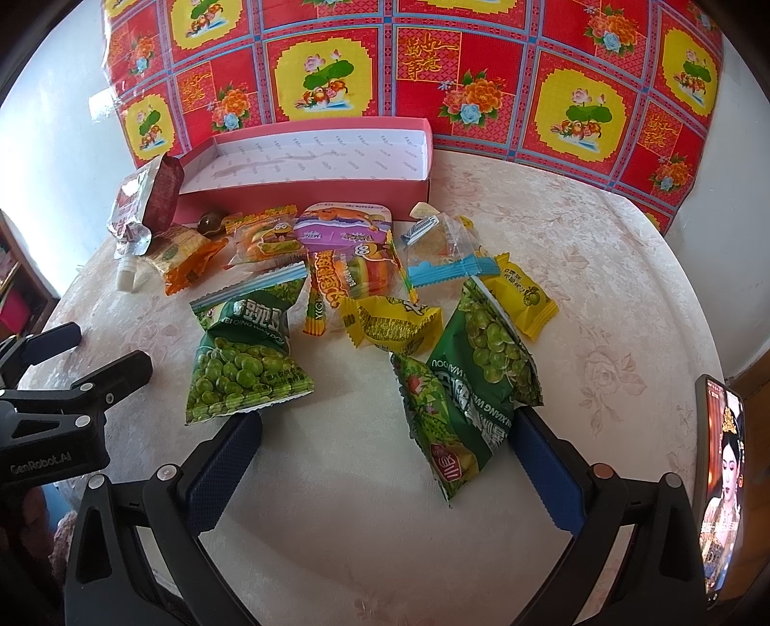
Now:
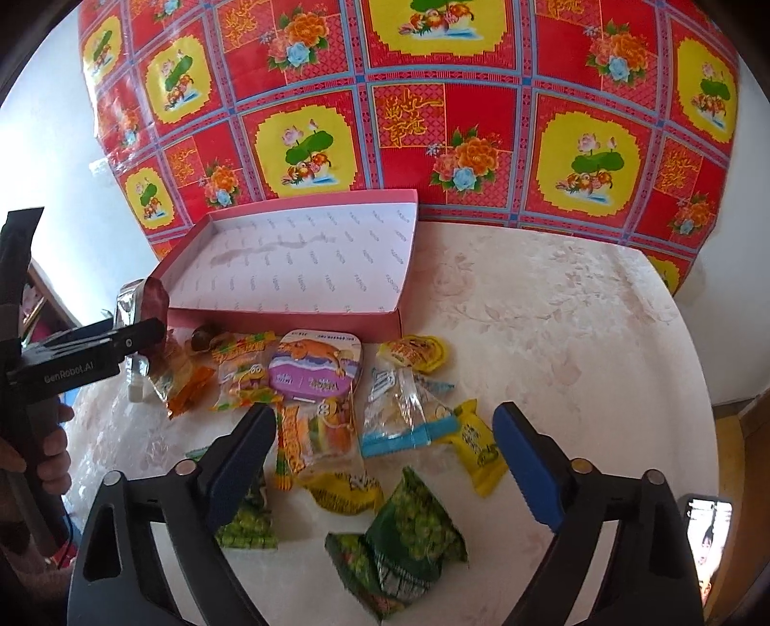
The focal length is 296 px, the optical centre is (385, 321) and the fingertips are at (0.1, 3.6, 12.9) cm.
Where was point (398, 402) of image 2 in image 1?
[444, 235]
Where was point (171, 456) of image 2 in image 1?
[161, 338]
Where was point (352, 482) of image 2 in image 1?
[406, 304]
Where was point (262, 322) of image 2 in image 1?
[286, 193]
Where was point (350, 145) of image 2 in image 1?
[369, 74]
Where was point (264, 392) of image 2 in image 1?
[291, 244]
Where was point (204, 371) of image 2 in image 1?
[214, 244]
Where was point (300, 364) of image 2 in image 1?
[330, 224]
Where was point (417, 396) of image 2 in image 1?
[462, 233]
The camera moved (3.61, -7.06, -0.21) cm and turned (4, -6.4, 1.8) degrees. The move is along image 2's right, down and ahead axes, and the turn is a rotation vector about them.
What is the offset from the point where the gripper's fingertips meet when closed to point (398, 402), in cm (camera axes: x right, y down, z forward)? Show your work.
In image 1: (444, 235)
Lens distortion: small
Without the rotation = (444, 235) rotated by (-4, 6.4, -1.8) degrees = (475, 253)
Parallax in y = 253 - 402 = -149 px
Pixels from centre = 253 - 321 = -68 px
Depth = (focal length * move down - pixels from centre * move ahead) / parallax = (296 * (-7.06) - (-68) * (-0.21)) / (-149) = (-2089.76 - 14.28) / (-149) = -2104.04 / (-149) = 14.1 cm
Right of the camera = (x - centre x) * depth / focal length = (398 - 385) * 14.1 / 296 = 0.6 cm
Down from the camera = (y - centre y) * depth / focal length = (402 - 321) * 14.1 / 296 = 3.9 cm
Offset = (right, down, depth) - fingertips = (0.6, 3.9, 14.1) - (0.1, 3.6, 12.9) = (0.5, 0.3, 1.2) cm
Would closing now pinch that exact spot? maybe
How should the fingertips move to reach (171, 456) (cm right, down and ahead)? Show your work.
In image 1: (161, 338)
Lens distortion: too large to triangulate
Estimated depth ≈ 14.9 cm
Right of the camera ≈ -14.9 cm
Down from the camera ≈ 9.4 cm
Offset = (right, down, depth) - fingertips = (-14.9, 9.4, 14.9) - (0.1, 3.6, 12.9) = (-15.0, 5.8, 2.0) cm
Would closing now pinch that exact spot? no
